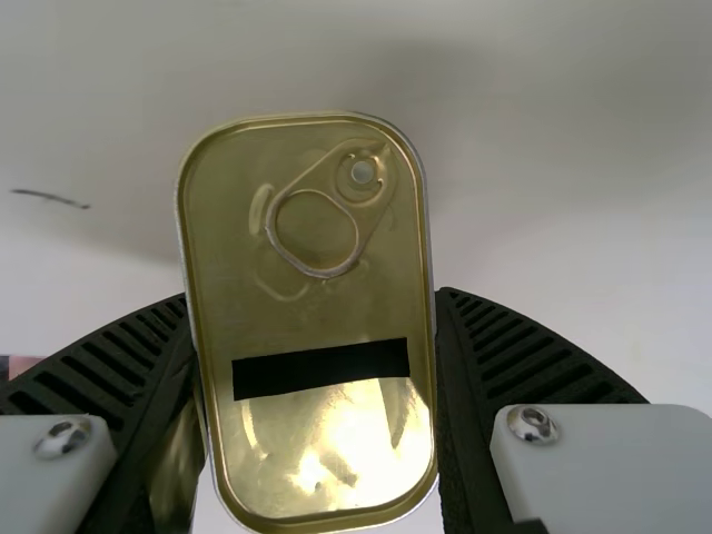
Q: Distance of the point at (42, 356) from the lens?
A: Around 5.8 inches.
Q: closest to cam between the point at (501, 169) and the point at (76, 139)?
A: The point at (76, 139).
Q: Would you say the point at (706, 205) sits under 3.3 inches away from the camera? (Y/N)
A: N.
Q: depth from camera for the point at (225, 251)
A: Around 3.8 inches.
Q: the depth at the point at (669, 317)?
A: Around 7.8 inches.
